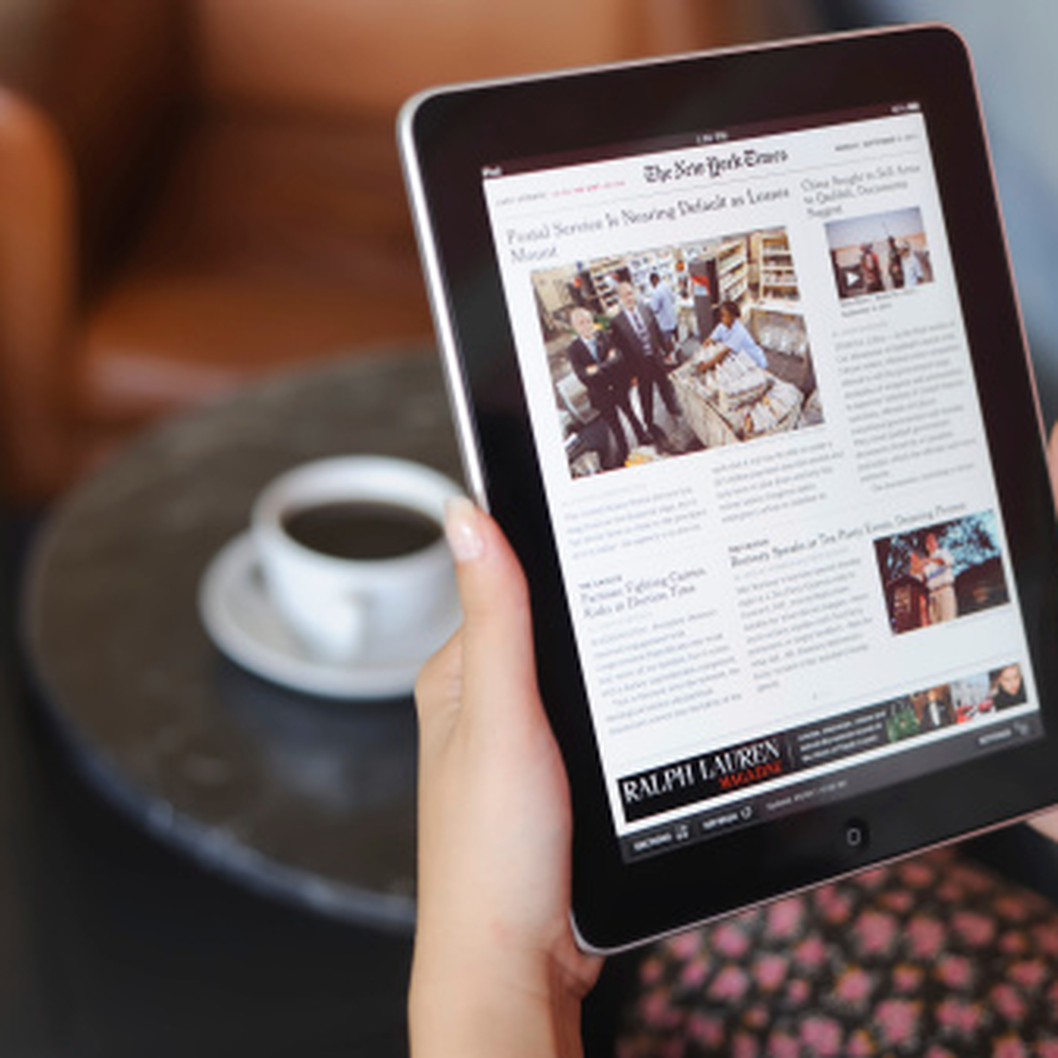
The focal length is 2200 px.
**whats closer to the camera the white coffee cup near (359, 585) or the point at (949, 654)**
point at (949, 654)

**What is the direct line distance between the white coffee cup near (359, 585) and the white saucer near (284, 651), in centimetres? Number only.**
6.0

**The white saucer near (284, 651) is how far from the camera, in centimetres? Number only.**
106.4

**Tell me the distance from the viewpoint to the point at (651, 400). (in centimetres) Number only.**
79.4

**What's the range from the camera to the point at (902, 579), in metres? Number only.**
0.823

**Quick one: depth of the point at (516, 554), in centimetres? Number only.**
77.8

